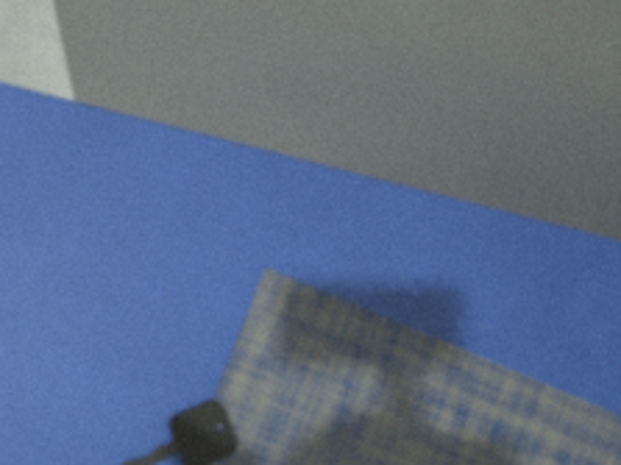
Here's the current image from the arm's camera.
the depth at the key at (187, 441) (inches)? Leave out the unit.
8.1
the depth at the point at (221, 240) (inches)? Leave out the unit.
9.1
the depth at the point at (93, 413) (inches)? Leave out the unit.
7.9
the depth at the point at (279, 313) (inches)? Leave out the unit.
9.1
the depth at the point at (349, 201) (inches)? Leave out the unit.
10.0
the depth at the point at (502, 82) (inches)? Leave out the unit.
15.3
